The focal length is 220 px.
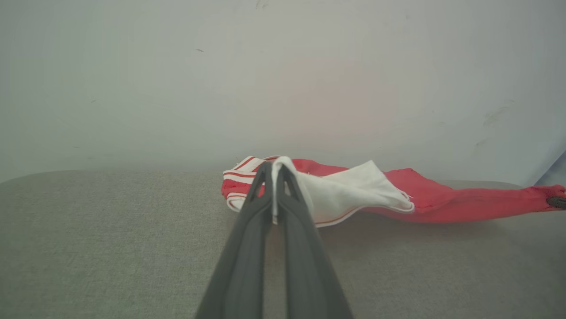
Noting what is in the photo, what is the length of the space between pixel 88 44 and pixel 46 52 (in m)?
0.080

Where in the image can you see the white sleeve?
(349, 191)

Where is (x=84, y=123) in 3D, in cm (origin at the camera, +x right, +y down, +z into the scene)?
(-42.2, -5.9, 43.9)

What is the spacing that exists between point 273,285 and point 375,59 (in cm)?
46.5

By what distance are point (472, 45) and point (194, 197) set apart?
0.662 meters

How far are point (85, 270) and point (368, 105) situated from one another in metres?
0.555

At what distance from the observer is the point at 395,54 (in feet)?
1.529

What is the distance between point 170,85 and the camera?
42.7 centimetres

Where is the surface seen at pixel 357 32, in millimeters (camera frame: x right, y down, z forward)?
(146, -239, 431)

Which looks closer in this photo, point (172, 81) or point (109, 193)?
point (109, 193)

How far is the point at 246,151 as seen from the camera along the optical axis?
531 mm

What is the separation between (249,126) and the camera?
0.498m

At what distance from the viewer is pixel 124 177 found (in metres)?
0.321

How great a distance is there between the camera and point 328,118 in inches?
20.48

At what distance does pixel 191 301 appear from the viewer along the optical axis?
0.186 metres

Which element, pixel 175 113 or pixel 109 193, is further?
pixel 175 113

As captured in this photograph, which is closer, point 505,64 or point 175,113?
point 175,113

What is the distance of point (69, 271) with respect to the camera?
0.190 m
